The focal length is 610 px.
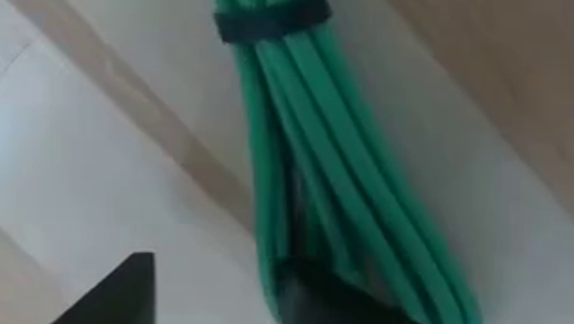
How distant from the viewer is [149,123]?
10.3 centimetres

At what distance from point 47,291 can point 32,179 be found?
0.031 m

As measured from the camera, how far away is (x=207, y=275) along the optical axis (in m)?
0.119

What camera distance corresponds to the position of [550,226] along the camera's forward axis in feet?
0.332

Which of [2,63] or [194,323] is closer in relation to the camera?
[2,63]

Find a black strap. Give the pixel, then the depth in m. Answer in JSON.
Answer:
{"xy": [271, 17], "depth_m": 0.083}

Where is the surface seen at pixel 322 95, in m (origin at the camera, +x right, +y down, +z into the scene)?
(0.004, -0.009, 0.088)

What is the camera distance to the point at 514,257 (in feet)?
0.344

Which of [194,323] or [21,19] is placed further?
[194,323]

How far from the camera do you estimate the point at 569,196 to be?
0.321 feet

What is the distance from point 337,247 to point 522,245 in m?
0.028

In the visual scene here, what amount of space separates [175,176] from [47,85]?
2.8 centimetres

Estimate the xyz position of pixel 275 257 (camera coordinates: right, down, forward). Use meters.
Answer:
(-0.002, 0.016, 0.105)

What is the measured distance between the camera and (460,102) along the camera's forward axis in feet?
0.304

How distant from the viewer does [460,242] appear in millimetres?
103

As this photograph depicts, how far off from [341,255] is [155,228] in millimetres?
36

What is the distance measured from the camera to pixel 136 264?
9.7 cm
